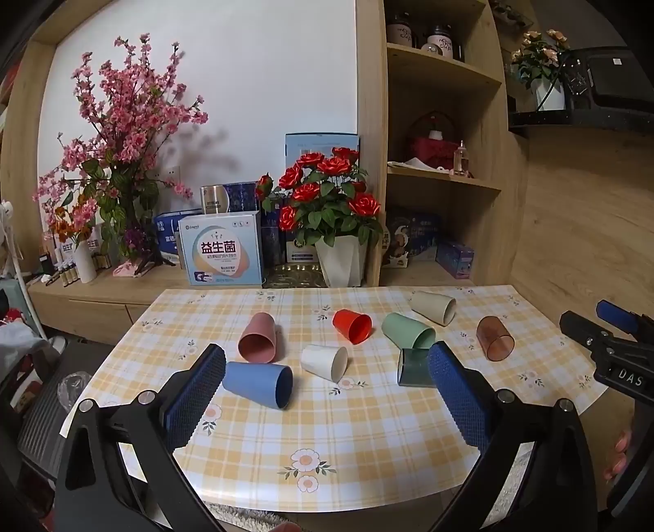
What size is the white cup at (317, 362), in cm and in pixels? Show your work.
True size ≈ 7.9 cm
Edge pixels: (300, 361), (346, 365)
Size in pixels = √((346 - 300)² + (365 - 361)²) = 46 px
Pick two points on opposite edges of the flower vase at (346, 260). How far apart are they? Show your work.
True size ≈ 13.0 cm
Edge pixels: (320, 263), (364, 259)
Size in pixels = √((364 - 320)² + (263 - 259)²) = 44 px
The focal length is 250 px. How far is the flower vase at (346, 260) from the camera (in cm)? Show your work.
Depth = focal length × true size / size in pixels = 250 × 13.0 / 44 = 73.9 cm
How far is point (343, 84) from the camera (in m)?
0.781
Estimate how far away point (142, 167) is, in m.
0.741
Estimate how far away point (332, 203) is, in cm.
58.6
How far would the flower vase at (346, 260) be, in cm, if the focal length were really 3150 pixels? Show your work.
Depth = focal length × true size / size in pixels = 3150 × 13.0 / 44 = 930.7 cm
